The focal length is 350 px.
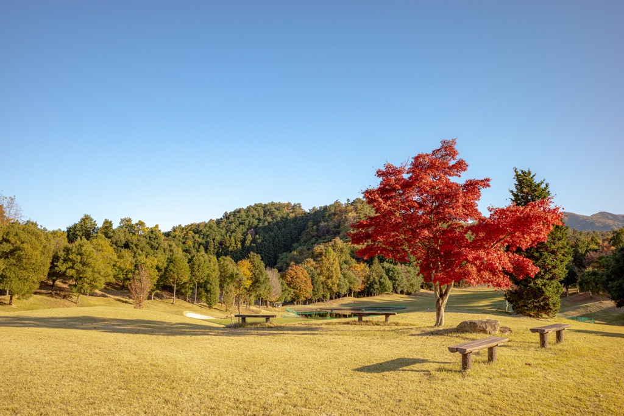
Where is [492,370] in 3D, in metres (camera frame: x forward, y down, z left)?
(9.20, 4.27, -4.73)

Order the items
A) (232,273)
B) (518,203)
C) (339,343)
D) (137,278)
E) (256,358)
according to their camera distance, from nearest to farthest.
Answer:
1. (256,358)
2. (339,343)
3. (518,203)
4. (137,278)
5. (232,273)

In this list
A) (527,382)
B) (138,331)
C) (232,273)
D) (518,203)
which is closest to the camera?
(527,382)

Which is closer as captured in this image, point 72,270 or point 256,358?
point 256,358

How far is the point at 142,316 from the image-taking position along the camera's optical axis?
79.3 feet

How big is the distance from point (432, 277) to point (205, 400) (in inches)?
511

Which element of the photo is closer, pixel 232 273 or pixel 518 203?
pixel 518 203

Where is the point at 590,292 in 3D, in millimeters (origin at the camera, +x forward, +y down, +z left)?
(48000, 11527, -38215)

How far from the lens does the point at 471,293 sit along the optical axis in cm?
7888

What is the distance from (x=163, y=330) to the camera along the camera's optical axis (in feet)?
61.0

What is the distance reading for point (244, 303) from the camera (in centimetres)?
6056

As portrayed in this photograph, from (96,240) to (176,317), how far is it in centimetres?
4144

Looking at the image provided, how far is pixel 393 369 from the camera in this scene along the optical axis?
31.8 feet

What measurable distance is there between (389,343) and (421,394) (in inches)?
247

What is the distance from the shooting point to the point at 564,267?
24406 mm

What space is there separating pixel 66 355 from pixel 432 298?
74.2m

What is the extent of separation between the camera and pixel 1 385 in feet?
27.0

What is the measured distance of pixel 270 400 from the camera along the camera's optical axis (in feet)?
24.0

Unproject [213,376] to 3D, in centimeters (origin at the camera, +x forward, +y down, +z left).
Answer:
(917, 442, 258)

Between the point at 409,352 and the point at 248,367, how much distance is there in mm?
5424

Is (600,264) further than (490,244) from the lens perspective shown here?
Yes

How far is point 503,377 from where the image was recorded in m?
8.61

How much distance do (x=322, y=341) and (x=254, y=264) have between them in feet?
165
